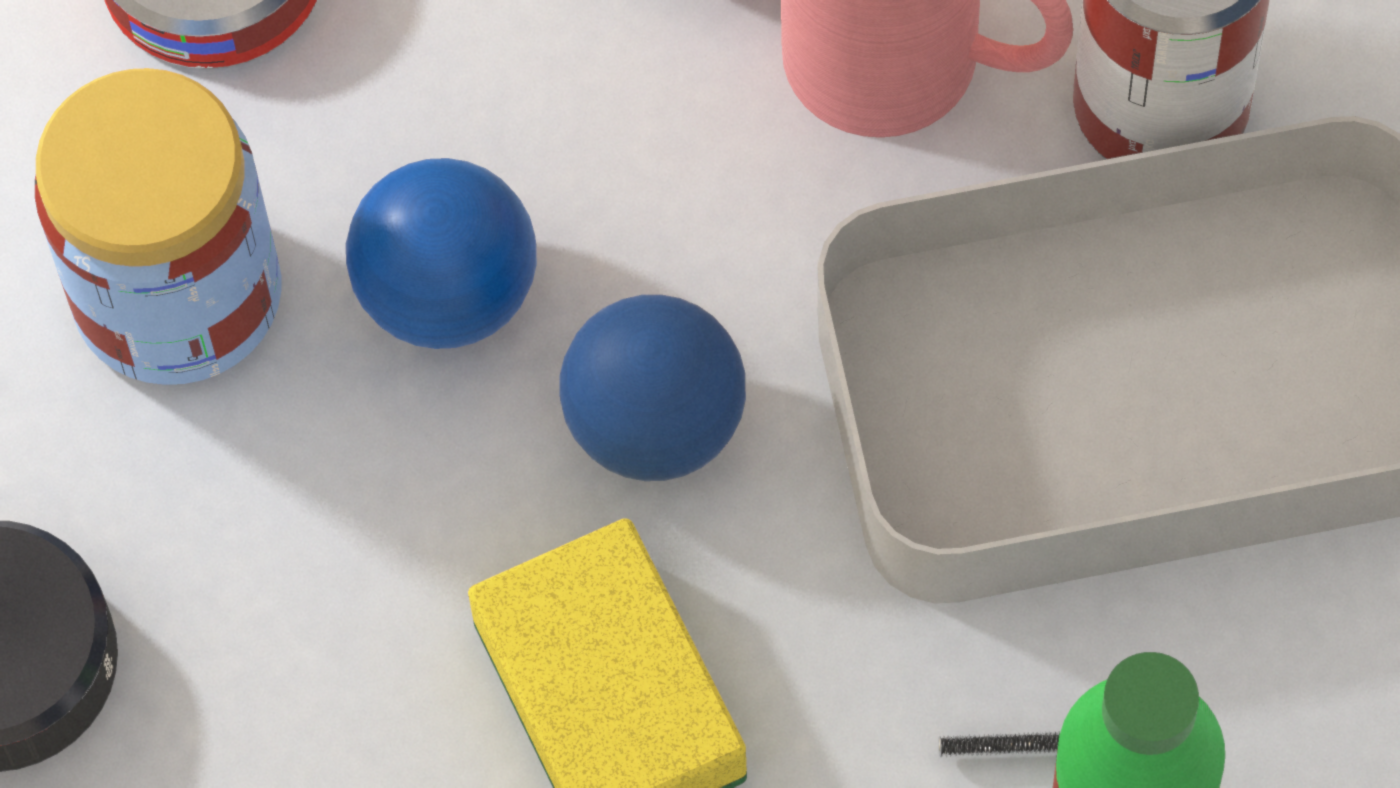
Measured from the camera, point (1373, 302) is 1.77 meters away.
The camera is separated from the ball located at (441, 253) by 1.71 meters.
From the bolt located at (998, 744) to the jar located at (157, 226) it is 0.34 meters.
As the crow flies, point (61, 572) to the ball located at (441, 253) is 0.17 meters.
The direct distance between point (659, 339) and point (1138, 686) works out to 0.25 meters.
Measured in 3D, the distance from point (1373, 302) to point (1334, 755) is 0.17 meters.
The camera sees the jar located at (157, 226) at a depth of 1.67 meters.
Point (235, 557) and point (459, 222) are 0.15 meters apart.
